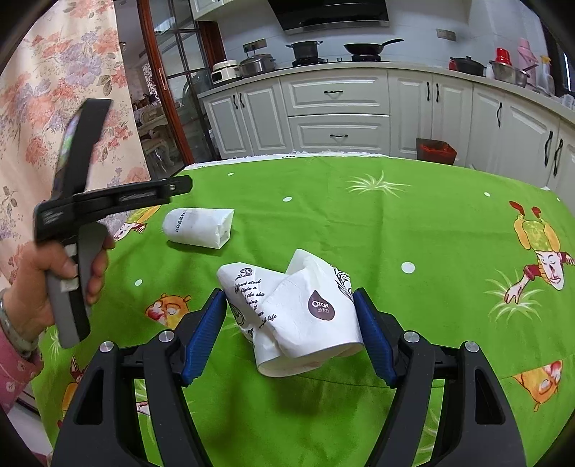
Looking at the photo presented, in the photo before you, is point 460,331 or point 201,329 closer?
point 201,329

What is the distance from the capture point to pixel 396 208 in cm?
21.3

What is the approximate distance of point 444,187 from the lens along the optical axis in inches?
8.86

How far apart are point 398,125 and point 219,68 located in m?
1.54

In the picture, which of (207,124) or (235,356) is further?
(207,124)

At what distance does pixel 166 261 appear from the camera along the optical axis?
0.733 feet

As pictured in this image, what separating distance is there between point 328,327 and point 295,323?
0.045 ft

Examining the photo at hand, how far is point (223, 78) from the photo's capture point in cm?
148.9

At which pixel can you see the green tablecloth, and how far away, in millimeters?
(359, 223), 208 millimeters

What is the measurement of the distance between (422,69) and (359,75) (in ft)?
1.36

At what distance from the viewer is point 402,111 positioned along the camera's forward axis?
1.12m

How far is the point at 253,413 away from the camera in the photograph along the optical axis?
4.02 inches

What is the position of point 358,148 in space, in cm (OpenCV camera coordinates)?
(49.5, -63.3, 143.7)

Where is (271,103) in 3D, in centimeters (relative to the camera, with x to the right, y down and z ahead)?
(-12.6, -98.9, 142.5)

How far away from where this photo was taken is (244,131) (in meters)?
1.67

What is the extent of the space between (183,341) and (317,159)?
0.32 m

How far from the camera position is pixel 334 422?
0.09m

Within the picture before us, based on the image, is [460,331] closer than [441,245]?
Yes
